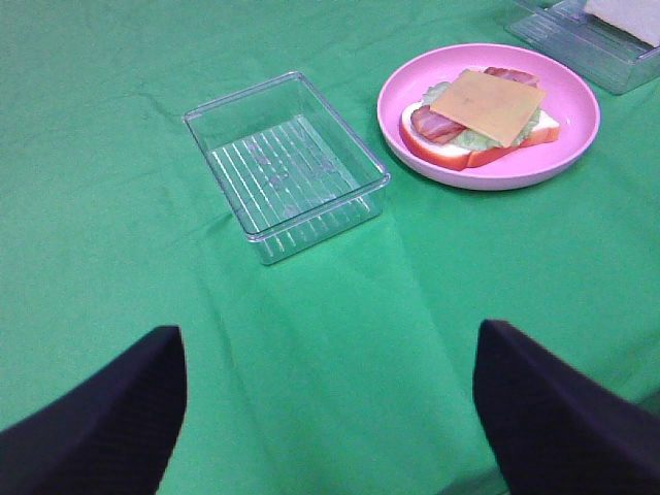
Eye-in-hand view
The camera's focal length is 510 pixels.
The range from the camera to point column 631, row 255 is 41.7 cm.
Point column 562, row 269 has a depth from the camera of 41.4 cm.
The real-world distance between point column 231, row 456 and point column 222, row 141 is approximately 32.2 cm.
